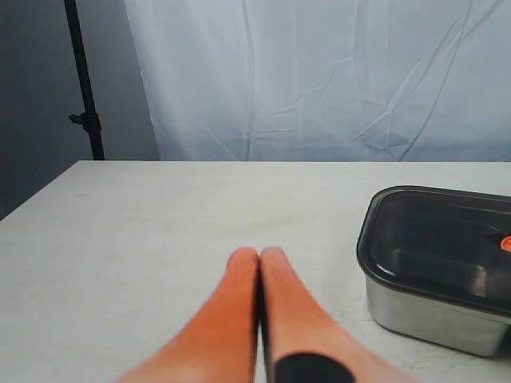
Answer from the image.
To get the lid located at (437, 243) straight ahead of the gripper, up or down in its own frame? To aim directly at the lid located at (437, 243), the end effector must shift, in its own frame, down.
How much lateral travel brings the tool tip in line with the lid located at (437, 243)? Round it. 20 cm right to line up with the lid located at (437, 243).
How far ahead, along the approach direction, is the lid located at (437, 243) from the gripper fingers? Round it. Around 28 cm to go.
